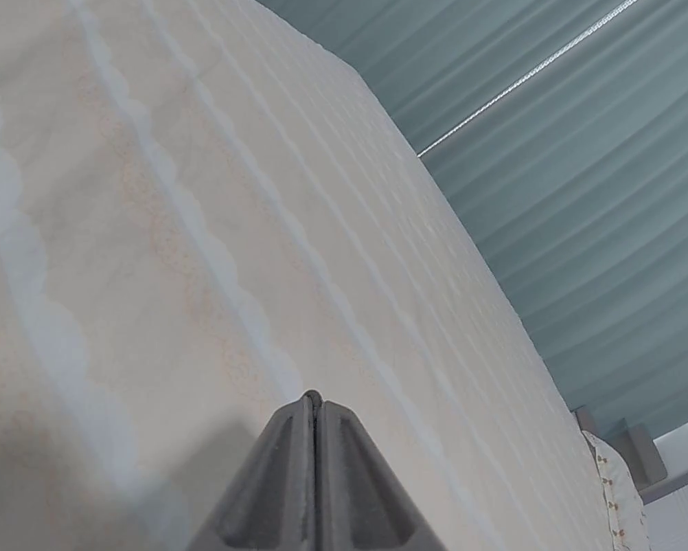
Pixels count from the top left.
- lens-to-spot at pixel x=529, y=74 distance: 0.977 m
- d_depth(the spot at pixel x=316, y=127, the spot at pixel x=59, y=484): 0.308 m
- nearer of the spot at pixel x=167, y=324 and the spot at pixel x=542, y=332: the spot at pixel x=167, y=324
- 3D dist the spot at pixel x=529, y=74 to the spot at pixel x=316, y=127: 0.996 m
- the spot at pixel x=82, y=194 → the spot at pixel x=542, y=332 length: 1.393 m
- the spot at pixel x=371, y=27 or the spot at pixel x=82, y=194 in front: the spot at pixel x=82, y=194
- straight-line distance the spot at pixel x=167, y=324 to the spot at pixel x=371, y=27: 1.378 m
